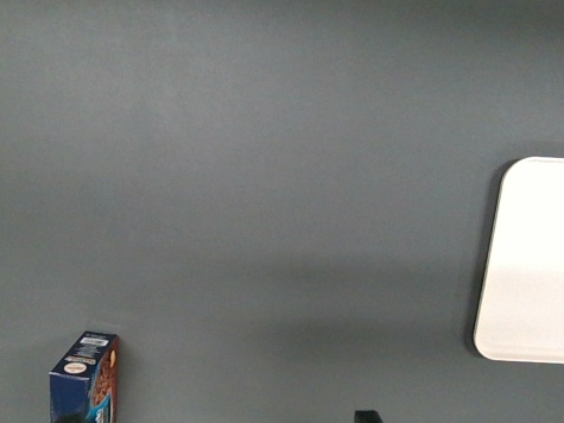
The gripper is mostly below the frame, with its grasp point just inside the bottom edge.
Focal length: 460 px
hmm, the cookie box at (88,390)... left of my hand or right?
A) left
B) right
A
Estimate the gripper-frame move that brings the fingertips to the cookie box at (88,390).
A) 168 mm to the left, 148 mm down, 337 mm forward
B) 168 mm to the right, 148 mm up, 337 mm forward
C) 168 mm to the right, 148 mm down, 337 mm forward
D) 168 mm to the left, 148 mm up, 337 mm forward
A
